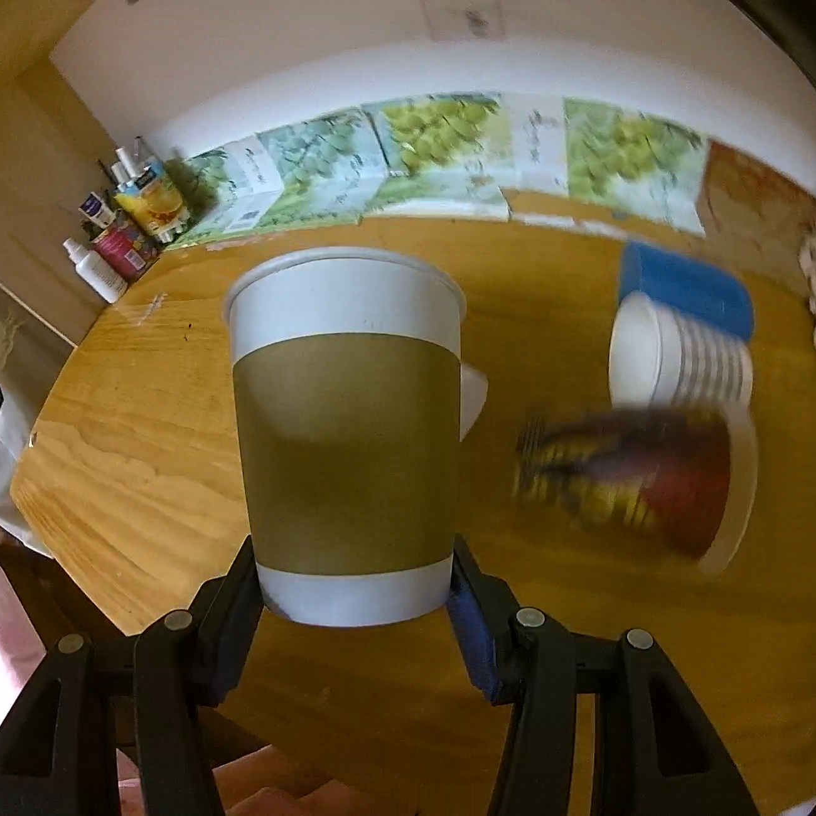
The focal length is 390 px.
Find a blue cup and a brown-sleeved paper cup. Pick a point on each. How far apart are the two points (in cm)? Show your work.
Blue cup: at (668, 279), depth ≈ 16.3 cm
Brown-sleeved paper cup: at (344, 338), depth ≈ 8.3 cm
Difference across the image ≈ 20.8 cm
Depth difference = 16.3 − 8.3 = 8.0 cm
Total distance = √(difference across the image² + depth difference²) = √(20.8² + 8.0²) = 22.3 cm
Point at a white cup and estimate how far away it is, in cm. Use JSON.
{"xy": [665, 358], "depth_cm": 14.1}
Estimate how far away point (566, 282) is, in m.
0.251
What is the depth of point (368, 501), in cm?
8.3
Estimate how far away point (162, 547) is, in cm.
27.0
